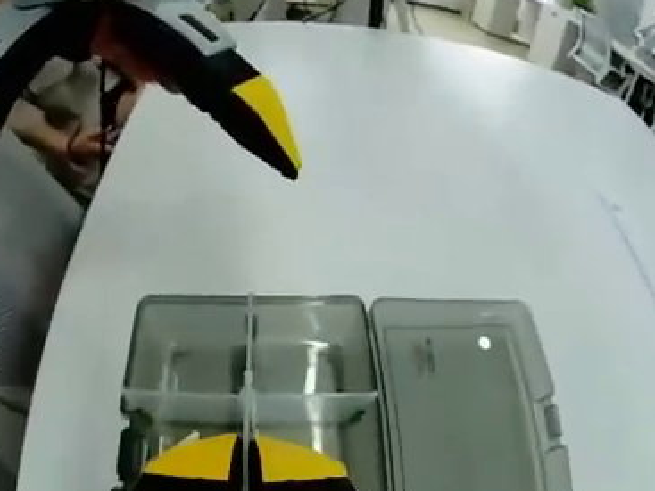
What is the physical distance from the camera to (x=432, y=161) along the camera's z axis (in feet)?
1.194

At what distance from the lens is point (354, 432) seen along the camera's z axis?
0.584ft

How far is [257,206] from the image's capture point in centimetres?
28.9

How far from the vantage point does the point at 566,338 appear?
250 mm

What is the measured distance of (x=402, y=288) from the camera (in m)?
0.257

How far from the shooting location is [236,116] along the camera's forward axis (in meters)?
0.156

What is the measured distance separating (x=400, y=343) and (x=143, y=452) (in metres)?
0.141

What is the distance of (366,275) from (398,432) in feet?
0.383

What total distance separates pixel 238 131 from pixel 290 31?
0.536 metres

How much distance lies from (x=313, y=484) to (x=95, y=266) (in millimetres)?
228

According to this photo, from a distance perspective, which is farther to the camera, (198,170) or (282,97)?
(282,97)

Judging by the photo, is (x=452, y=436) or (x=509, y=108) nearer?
(x=452, y=436)

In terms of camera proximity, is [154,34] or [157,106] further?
[157,106]

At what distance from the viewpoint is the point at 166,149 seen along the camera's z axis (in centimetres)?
32.7

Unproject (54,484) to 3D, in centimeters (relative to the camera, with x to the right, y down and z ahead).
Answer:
(-14.1, 13.1, 13.3)

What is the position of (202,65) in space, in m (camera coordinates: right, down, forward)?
(-0.052, -0.083, 0.151)

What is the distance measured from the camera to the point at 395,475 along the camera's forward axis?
147 millimetres

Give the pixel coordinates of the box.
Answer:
[193, 366]

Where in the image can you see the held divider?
(250,366)
